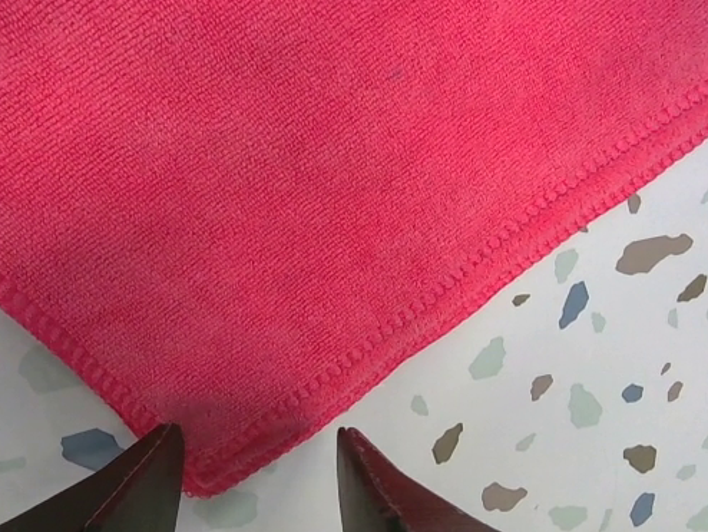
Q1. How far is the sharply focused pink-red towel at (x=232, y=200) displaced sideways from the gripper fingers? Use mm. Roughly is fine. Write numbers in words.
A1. Left by five millimetres

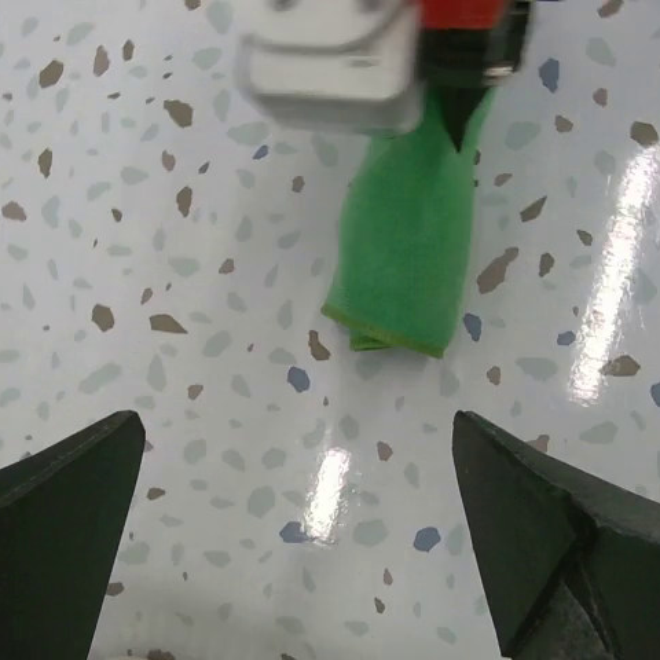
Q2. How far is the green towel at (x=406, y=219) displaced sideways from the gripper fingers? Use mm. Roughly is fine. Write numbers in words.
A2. Right by forty-six millimetres

